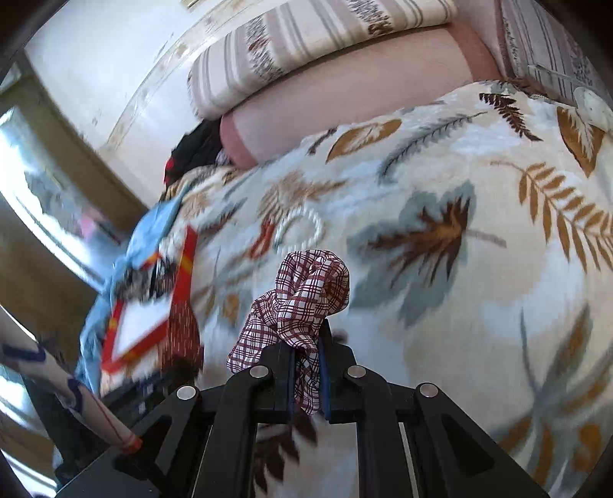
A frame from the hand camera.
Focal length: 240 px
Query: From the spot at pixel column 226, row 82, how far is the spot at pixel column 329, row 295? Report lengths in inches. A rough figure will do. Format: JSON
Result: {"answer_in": 24}
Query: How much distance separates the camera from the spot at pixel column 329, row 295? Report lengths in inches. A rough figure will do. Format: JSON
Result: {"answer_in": 4}
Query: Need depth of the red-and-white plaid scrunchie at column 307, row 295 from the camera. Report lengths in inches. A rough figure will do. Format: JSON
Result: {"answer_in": 4}
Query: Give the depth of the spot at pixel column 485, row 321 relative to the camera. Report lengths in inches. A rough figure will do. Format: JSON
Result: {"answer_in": 5}
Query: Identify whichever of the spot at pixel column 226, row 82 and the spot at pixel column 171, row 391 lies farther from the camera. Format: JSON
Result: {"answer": "spot at pixel column 226, row 82"}
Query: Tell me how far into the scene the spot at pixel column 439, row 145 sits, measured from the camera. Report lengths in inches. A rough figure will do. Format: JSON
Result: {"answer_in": 10}
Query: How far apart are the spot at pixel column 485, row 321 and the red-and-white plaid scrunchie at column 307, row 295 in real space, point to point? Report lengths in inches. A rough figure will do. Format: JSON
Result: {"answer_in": 5}
